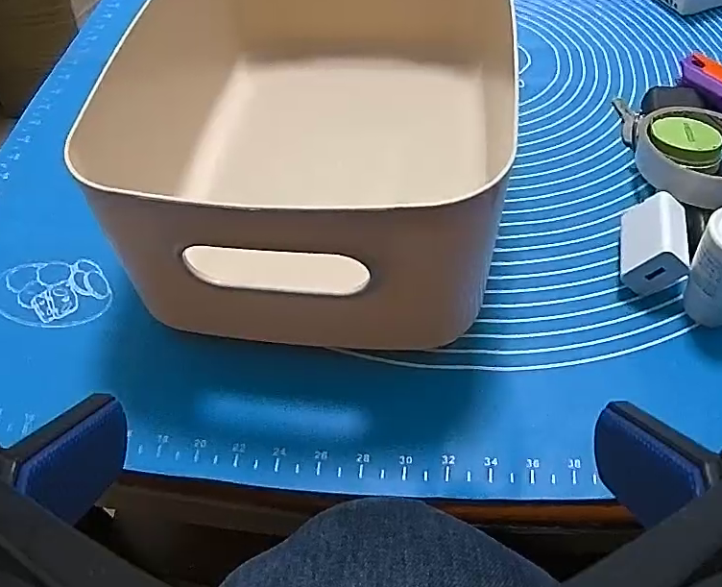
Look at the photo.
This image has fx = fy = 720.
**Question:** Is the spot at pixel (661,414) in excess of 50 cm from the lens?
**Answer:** No.

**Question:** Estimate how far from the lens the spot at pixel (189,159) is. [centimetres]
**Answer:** It's about 45.2 cm away.

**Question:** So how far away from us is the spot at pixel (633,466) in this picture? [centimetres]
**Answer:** Maybe 12.2 cm.

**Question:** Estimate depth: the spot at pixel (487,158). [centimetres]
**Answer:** I'd estimate 43.7 cm.

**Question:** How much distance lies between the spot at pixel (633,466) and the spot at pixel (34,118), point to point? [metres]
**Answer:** Around 0.525 m, point to point.

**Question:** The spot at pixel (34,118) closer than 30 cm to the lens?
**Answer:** No.

